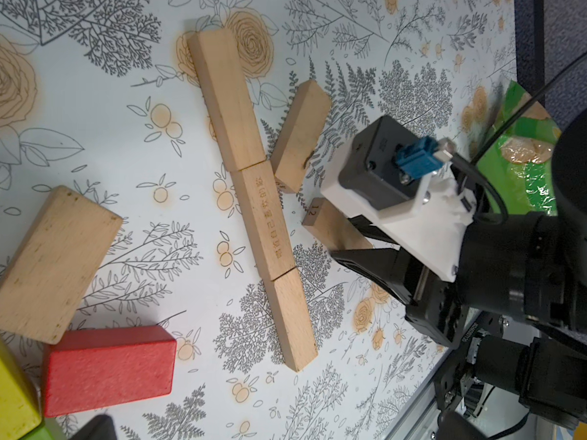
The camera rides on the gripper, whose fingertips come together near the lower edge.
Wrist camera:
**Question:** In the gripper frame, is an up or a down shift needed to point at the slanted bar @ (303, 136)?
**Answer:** Move the gripper up.

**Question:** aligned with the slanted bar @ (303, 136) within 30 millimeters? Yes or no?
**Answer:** No

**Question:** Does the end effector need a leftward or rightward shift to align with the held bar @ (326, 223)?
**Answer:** Hmm, right.

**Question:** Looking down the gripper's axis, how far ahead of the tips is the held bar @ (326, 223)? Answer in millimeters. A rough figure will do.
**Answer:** 179 millimeters in the pointing direction.

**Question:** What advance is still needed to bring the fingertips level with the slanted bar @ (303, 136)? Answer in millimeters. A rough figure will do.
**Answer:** Something like 183 millimeters.

